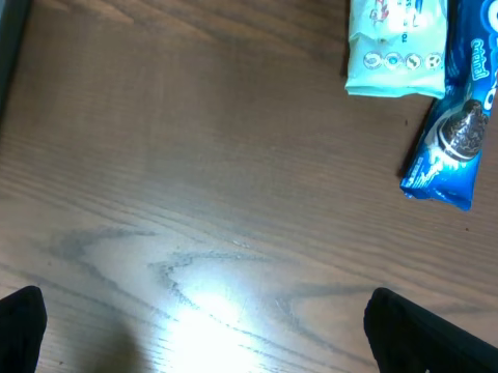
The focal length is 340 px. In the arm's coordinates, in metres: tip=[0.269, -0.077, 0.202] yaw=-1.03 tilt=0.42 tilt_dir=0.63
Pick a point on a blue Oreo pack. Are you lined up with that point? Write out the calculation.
Blue Oreo pack: pixel (489, 20)
Spot straight below the gripper: (209, 215)
Offset right in the picture ≈ 0.203 m
Offset up in the picture ≈ 0.151 m
Picture right, in the arm's axes = (cos(yaw), sin(yaw)) = (cos(-1.03), sin(-1.03)) = (0.515, -0.857)
Picture up, in the arm's axes = (-sin(yaw), cos(yaw)) = (0.857, 0.515)
Move = offset right × picture right + offset up × picture up = 0.203 × (0.515, -0.857) + 0.151 × (0.857, 0.515) = (0.234, -0.096) m
New position = tip + move = (0.269, -0.077) + (0.234, -0.096) = (0.503, -0.173) m
Distance to move = √(0.234² + (-0.096)²) = 0.253 m
Lined up (within 0.02 m)? 0.253 ≥ 0.02, so no
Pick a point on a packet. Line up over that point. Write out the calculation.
Packet: pixel (397, 39)
Spot straight below the gripper: (209, 215)
Offset right in the picture ≈ 0.145 m
Offset up in the picture ≈ 0.143 m
Picture right, in the arm's axes = (cos(yaw), sin(yaw)) = (cos(-1.03), sin(-1.03)) = (0.515, -0.857)
Picture up, in the arm's axes = (-sin(yaw), cos(yaw)) = (0.857, 0.515)
Move = offset right × picture right + offset up × picture up = 0.145 × (0.515, -0.857) + 0.143 × (0.857, 0.515) = (0.197, -0.051) m
New position = tip + move = (0.269, -0.077) + (0.197, -0.051) = (0.466, -0.128) m
Distance to move = √(0.197² + (-0.051)²) = 0.203 m
Lined up before moving (within 0.02 m)? 0.203 ≥ 0.02, so no
